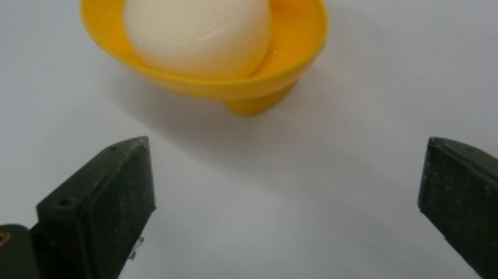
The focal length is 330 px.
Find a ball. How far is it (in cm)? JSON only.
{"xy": [200, 18], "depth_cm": 13.3}
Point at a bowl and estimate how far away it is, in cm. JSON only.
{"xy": [296, 47], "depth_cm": 15.1}
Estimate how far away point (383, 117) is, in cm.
16.3
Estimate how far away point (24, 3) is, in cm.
27.2
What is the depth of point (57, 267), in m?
0.064
